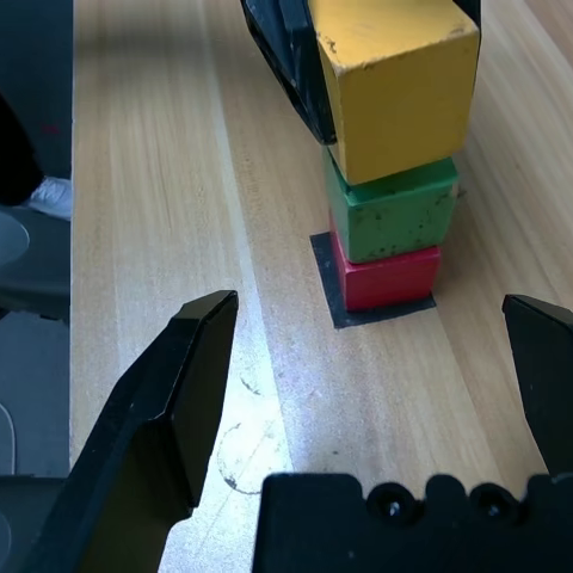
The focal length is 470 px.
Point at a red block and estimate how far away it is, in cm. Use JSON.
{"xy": [398, 279], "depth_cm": 20.8}
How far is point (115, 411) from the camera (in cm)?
7.9
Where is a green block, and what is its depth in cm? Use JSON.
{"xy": [398, 214], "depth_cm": 17.4}
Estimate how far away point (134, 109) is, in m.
0.29
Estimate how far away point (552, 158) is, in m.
0.26
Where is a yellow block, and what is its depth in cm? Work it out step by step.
Pixel: (398, 56)
Edge pixels: (328, 92), (474, 71)
Size in the image = sqrt((474 - 328)**2 + (92 - 71)**2) = 148 px
Real size ~ 4.4 cm
Depth = focal length * real size / size in the image = 470 * 4.4 / 148 = 14.0 cm
